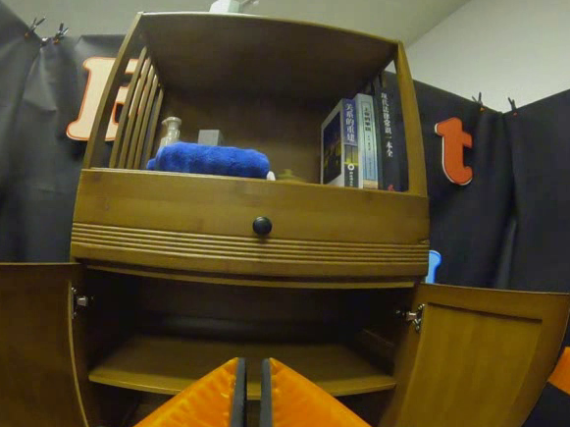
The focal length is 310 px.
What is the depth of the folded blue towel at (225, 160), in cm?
47.0
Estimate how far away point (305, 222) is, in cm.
42.4
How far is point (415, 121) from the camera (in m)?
0.50
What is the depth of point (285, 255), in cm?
41.1
